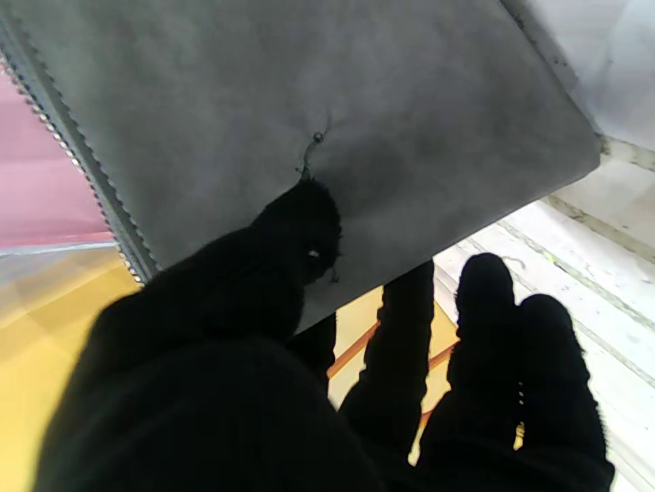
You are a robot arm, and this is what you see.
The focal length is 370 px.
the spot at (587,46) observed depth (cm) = 12.9
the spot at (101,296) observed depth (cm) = 49.5
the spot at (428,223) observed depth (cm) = 13.0
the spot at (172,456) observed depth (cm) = 4.7
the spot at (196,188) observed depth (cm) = 12.2
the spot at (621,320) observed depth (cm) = 19.4
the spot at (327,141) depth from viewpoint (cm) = 12.8
